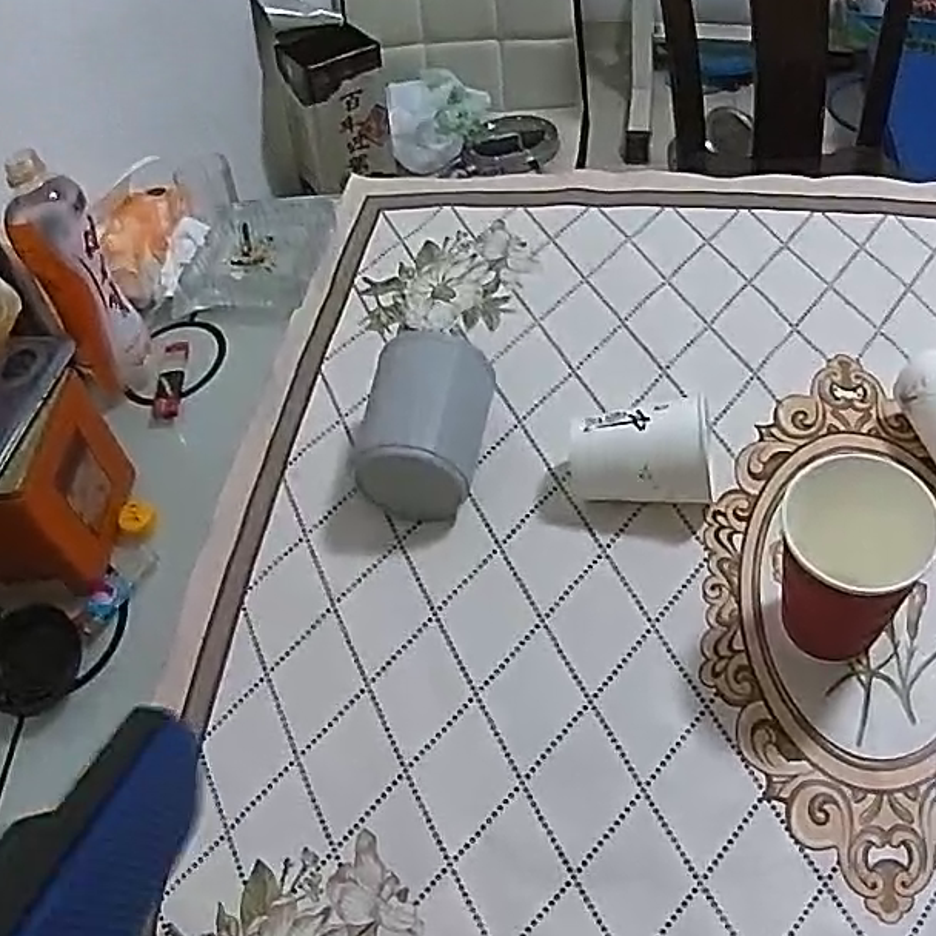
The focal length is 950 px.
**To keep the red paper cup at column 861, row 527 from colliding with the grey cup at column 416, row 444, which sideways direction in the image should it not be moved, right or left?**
Left

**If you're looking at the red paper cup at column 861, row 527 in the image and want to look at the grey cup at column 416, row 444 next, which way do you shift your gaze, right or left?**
Left

